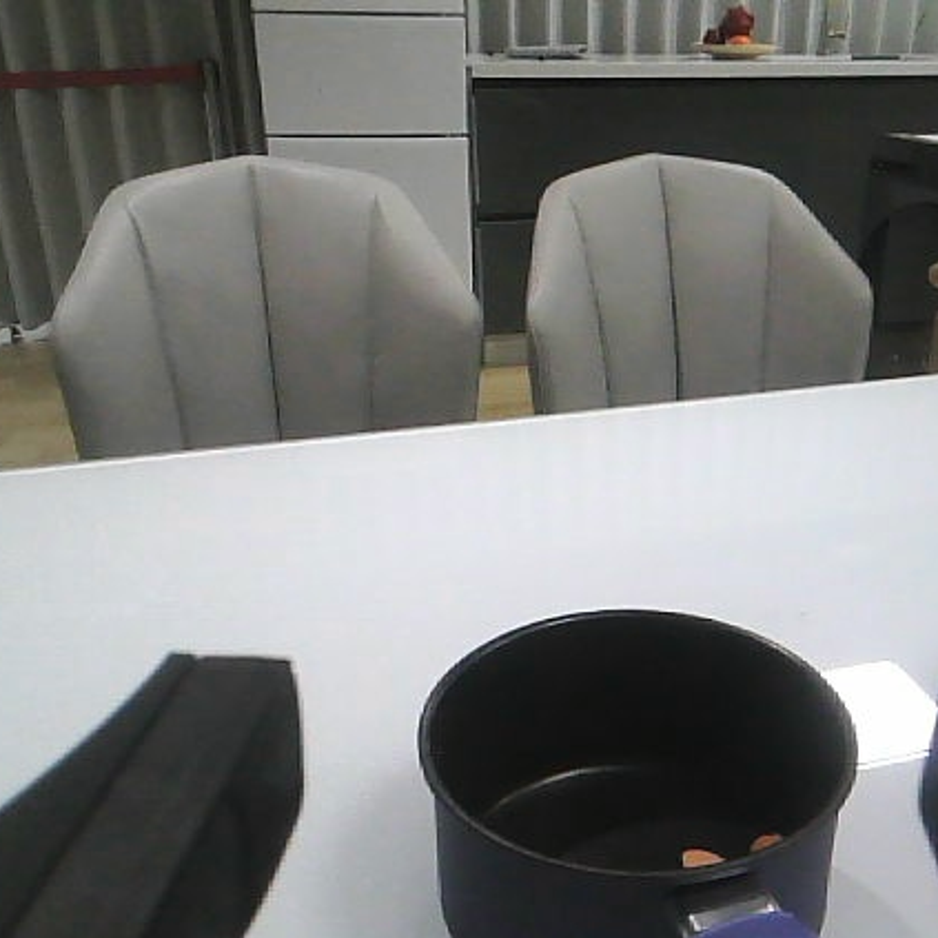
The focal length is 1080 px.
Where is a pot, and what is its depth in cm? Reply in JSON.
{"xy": [597, 743], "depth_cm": 52.1}
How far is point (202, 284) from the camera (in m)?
1.310
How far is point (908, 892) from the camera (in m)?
0.462
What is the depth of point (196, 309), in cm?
130.7
